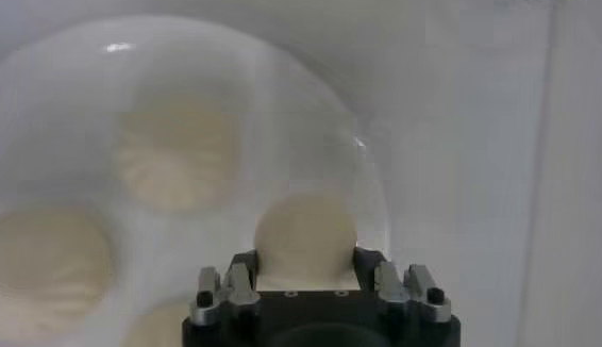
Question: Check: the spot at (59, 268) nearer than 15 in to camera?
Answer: yes

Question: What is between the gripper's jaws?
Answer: A pale, rounded, bun-like item

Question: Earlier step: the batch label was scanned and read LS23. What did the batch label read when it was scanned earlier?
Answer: The batch label read LS23.

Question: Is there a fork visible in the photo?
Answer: No, there isn't.

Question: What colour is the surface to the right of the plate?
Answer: White or light grey

